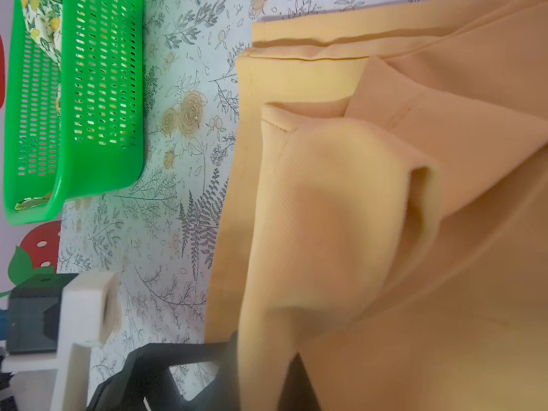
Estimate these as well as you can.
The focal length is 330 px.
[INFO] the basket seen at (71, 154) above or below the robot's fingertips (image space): above
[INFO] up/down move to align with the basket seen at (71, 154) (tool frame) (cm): down: 4.1
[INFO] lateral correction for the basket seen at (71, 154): left
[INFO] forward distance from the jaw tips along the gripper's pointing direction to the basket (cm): 21.1
